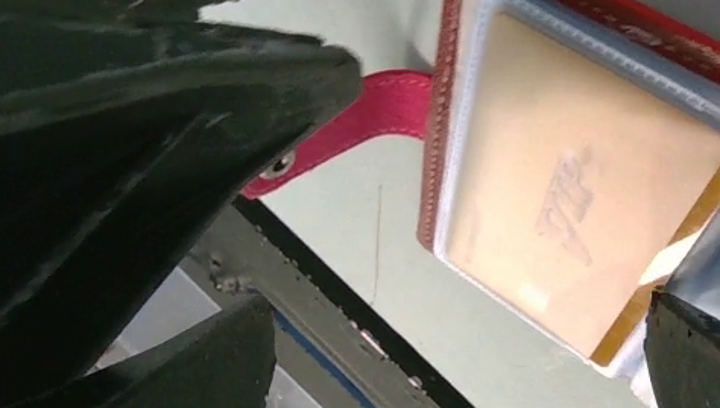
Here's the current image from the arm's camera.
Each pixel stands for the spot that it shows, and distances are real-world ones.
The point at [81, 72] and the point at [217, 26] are 26 mm apart.
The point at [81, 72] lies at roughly 78 mm from the camera.
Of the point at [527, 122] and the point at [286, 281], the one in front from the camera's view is the point at [527, 122].
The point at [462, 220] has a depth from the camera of 173 mm.
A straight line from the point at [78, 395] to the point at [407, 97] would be 105 mm long.
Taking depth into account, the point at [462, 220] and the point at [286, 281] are 151 mm apart.
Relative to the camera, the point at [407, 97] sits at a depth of 169 mm.
